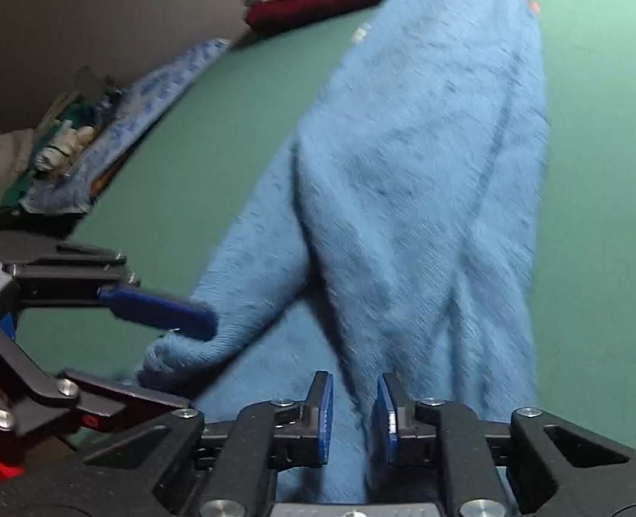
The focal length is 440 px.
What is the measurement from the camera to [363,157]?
22.4 cm

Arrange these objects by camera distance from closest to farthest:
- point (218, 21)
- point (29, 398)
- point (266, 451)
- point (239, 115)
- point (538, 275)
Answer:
1. point (266, 451)
2. point (29, 398)
3. point (538, 275)
4. point (239, 115)
5. point (218, 21)

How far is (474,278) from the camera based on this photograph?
0.17 metres

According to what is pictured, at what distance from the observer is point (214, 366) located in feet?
0.72

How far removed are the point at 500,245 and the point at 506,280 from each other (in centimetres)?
2.2

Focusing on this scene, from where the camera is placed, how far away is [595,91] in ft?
0.75

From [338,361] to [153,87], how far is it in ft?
2.53

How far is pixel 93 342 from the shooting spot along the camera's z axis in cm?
31.1

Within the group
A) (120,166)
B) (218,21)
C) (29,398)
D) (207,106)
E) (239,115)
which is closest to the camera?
(29,398)

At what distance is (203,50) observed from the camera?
2.581 feet

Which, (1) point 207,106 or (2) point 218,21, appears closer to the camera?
(1) point 207,106

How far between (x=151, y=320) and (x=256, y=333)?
53 mm

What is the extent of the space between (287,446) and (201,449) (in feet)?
0.06

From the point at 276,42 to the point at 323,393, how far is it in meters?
0.56

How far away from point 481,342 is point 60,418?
0.15 m

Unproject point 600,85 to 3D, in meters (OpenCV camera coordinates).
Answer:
(0.182, -0.116, 0.230)

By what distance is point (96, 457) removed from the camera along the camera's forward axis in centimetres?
6.6

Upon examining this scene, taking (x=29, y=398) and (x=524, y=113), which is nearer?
(x=29, y=398)

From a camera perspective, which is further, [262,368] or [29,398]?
[262,368]

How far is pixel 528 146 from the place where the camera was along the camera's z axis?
210 millimetres

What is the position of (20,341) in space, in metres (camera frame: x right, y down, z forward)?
(-0.318, 0.084, 0.386)

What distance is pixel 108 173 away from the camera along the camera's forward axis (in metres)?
0.63

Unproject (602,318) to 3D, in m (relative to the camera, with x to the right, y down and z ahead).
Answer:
(0.113, 0.023, 0.150)
